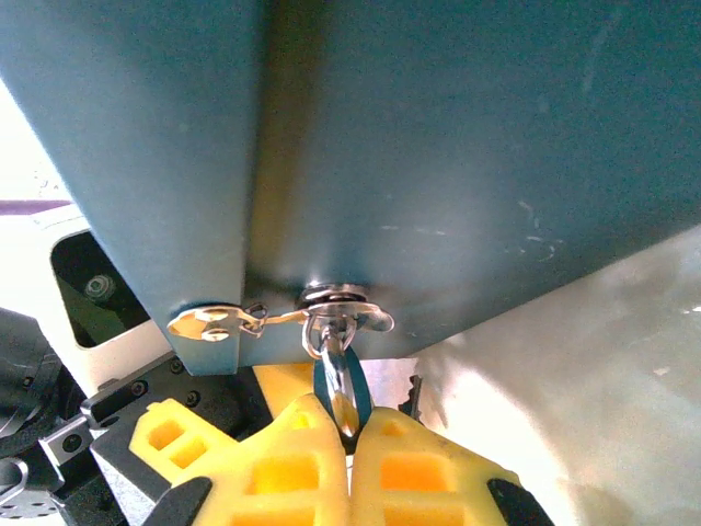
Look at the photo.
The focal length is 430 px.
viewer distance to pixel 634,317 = 0.068 meters
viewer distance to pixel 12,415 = 0.186 meters
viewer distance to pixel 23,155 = 0.659 meters
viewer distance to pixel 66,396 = 0.202 meters
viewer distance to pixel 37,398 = 0.191 meters
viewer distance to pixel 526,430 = 0.093 meters
